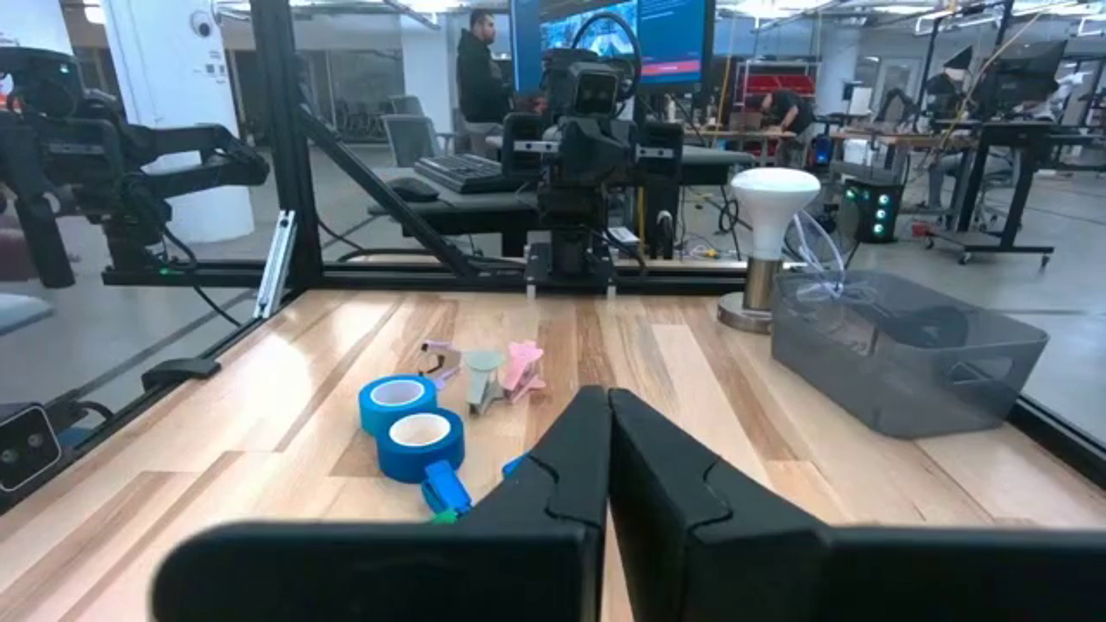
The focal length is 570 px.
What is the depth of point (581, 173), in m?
0.554
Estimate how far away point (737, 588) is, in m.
0.049
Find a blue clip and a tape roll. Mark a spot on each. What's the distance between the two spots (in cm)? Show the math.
Blue clip: at (443, 489), depth ≈ 34.9 cm
Tape roll: at (398, 396), depth ≈ 46.6 cm
Difference across the image ≈ 7.2 cm
Depth difference = 46.6 − 34.9 = 11.7 cm
Straight-line distance = √(difference across the image² + depth difference²) = √(7.2² + 11.7²) = 13.7 cm
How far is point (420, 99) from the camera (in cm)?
366.8
